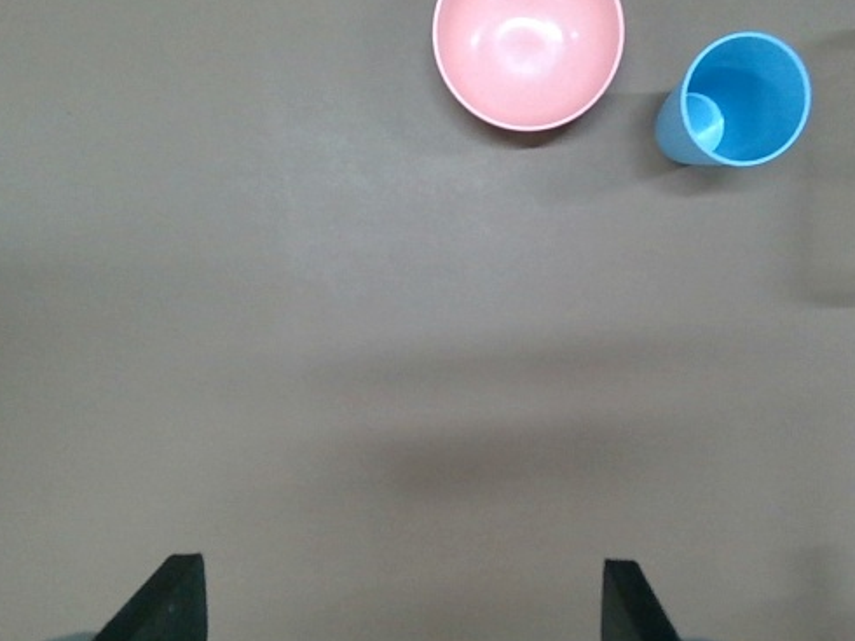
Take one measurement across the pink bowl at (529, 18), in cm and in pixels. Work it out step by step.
Actual span ≈ 13.5 cm
Edges: (433, 31), (623, 31)
Span in pixels = 623 - 433 = 190 px
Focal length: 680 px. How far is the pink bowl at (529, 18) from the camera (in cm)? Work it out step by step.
Distance = focal length * actual span / span in pixels = 680 * 13.5 / 190 = 48.3 cm
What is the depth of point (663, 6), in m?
0.523
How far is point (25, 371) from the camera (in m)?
0.556
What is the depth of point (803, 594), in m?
0.579
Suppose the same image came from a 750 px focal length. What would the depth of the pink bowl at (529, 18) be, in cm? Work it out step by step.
Distance = focal length * actual span / span in pixels = 750 * 13.5 / 190 = 53.3 cm
